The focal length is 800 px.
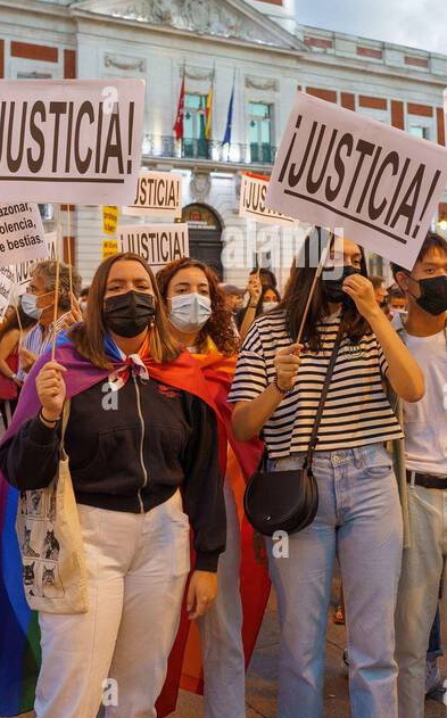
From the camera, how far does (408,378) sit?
2.76m

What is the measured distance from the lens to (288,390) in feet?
9.12

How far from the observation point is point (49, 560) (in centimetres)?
249

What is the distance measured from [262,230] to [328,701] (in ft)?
96.8

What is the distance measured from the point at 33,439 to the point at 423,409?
1.48 meters

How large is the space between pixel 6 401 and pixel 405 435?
3963 mm

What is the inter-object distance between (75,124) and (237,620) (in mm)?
2300

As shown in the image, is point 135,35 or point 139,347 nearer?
point 139,347

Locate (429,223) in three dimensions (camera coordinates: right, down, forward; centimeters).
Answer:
(78, -52, 296)

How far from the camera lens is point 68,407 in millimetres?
2610

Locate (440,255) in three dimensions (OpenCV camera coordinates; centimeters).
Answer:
(86, -41, 309)

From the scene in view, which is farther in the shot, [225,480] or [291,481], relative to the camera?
[225,480]

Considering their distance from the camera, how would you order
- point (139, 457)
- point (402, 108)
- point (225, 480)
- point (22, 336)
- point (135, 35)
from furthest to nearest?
point (402, 108) → point (135, 35) → point (22, 336) → point (225, 480) → point (139, 457)

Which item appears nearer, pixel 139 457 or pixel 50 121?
pixel 139 457

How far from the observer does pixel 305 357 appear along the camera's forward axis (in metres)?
2.96

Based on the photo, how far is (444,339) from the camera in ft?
10.2

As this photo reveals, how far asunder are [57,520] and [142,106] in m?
1.90

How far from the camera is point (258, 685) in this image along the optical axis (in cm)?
418

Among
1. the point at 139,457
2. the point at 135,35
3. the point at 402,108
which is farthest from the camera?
the point at 402,108

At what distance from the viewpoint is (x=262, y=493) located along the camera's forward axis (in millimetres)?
2855

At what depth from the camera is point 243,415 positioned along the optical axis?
9.32ft

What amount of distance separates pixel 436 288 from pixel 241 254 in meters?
29.6

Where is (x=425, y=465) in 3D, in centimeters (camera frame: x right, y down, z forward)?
(78, 40, 304)
